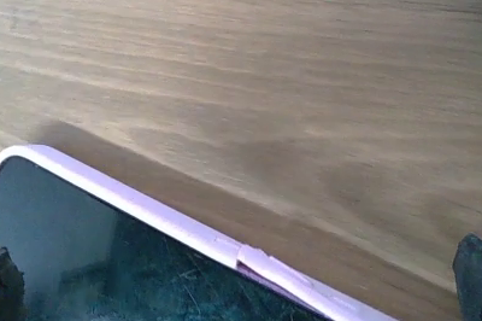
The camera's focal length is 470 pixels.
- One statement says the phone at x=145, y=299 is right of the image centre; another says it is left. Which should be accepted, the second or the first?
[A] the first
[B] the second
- [B]
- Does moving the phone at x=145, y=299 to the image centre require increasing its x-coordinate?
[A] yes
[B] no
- [A]
